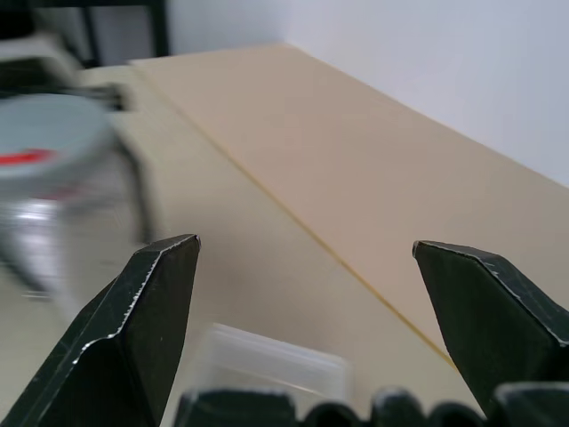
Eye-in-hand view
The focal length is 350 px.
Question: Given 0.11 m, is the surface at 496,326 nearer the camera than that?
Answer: Yes.

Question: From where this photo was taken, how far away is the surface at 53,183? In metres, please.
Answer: About 0.103 m.

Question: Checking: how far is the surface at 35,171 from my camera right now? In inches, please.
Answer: About 4.0 in.

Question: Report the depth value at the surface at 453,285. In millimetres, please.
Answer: About 83 mm.

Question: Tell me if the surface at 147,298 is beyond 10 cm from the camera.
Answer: No.

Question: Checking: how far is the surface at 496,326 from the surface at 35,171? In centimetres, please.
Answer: About 12.3 cm.

